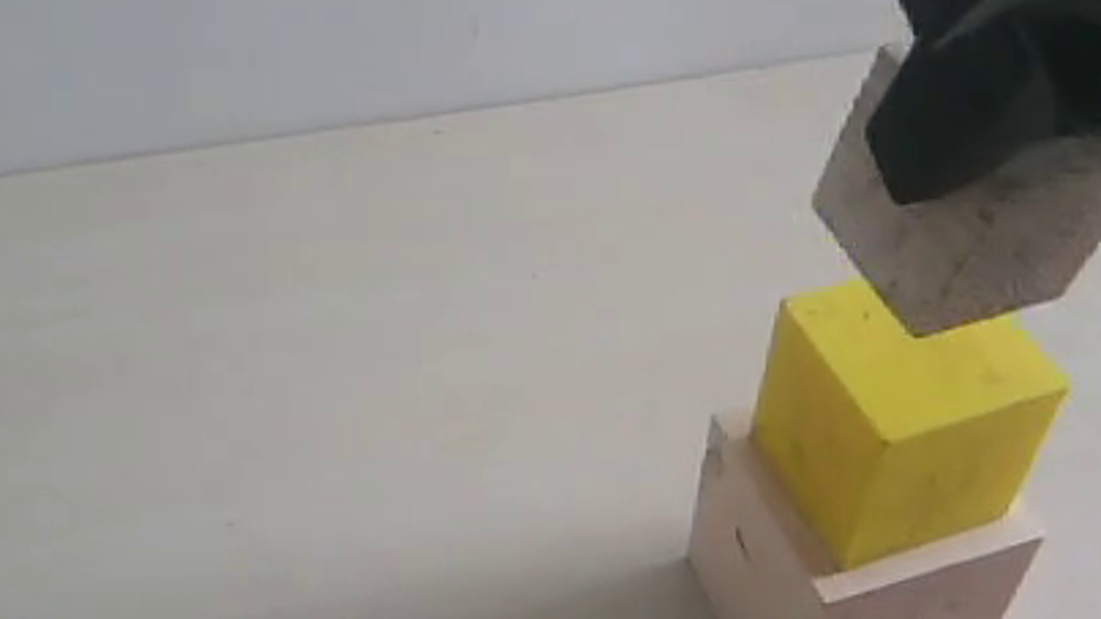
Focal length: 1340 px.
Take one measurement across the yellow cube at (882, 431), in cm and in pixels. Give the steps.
Physical size ≈ 8.2 cm
Edges: (757, 401), (1030, 467)
Size in pixels = √((1030 - 757)² + (467 - 401)²) = 281 px
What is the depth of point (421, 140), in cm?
64.9
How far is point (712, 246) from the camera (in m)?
0.614
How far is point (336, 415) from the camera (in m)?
0.531
